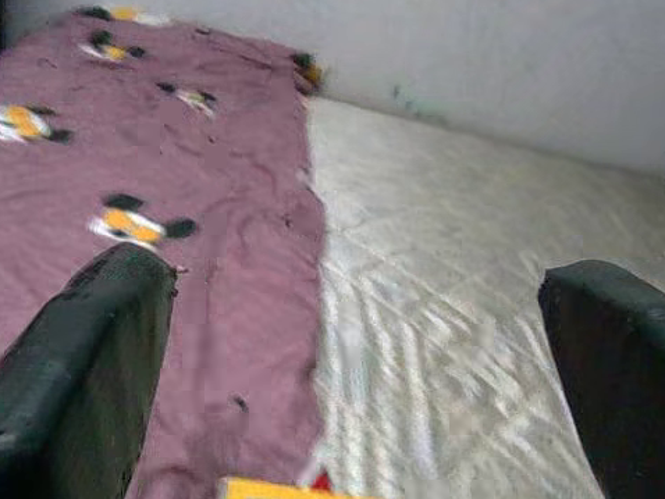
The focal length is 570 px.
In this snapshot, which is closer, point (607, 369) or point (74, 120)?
point (607, 369)

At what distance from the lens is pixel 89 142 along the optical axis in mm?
878

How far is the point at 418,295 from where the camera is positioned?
805 millimetres

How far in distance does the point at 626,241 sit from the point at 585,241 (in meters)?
0.13

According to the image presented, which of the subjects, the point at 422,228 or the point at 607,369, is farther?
the point at 422,228

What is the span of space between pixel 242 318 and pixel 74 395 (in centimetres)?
57.7

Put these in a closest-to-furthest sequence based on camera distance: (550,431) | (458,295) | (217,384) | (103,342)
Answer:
(103,342)
(217,384)
(550,431)
(458,295)

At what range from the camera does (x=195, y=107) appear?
1.08 meters

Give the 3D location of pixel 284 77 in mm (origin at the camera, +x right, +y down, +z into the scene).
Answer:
(-113, -405, 1328)

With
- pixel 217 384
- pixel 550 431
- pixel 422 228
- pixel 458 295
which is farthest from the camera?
pixel 422 228

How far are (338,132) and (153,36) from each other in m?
0.46

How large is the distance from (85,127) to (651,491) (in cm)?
98.0

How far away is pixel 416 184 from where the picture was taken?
1.14m

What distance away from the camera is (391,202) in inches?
40.85

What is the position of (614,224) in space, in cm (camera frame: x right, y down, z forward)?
(61.6, -5.4, 125.4)

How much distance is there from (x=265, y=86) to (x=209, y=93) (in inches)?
6.32

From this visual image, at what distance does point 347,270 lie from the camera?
31.86 inches

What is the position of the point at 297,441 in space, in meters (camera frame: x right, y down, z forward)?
(-0.032, 0.174, 0.510)

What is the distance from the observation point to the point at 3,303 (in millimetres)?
561

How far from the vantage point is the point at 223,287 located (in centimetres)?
67.2

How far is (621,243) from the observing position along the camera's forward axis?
3.855 ft

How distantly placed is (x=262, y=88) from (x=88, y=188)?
1.905ft

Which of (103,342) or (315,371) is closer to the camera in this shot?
(103,342)
